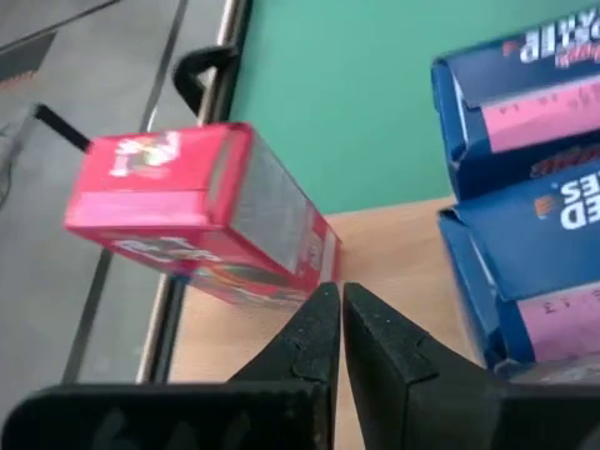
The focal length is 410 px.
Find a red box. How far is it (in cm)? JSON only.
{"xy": [200, 213], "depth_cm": 12.8}
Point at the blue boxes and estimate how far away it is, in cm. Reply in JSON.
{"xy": [575, 213], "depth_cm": 8.4}
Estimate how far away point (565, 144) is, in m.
0.10
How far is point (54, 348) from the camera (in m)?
1.54
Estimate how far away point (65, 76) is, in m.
2.53
